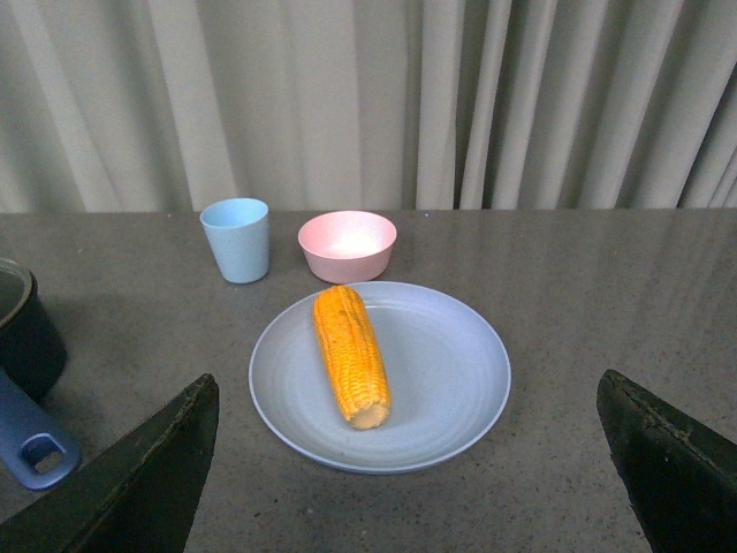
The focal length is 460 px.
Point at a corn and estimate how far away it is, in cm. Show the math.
Position in the image: (349, 346)
Edges: (325, 365), (378, 349)
Span in the image = √((378 - 325)² + (365 - 349)²) = 55 px
Physical span ≈ 4.5 cm
Depth = focal length × physical span / span in the image = 460 × 4.5 / 55 = 37.6 cm
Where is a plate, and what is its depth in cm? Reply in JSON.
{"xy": [446, 362], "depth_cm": 42.1}
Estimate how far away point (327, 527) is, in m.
0.302
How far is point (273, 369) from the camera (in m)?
0.400
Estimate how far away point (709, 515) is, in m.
0.071
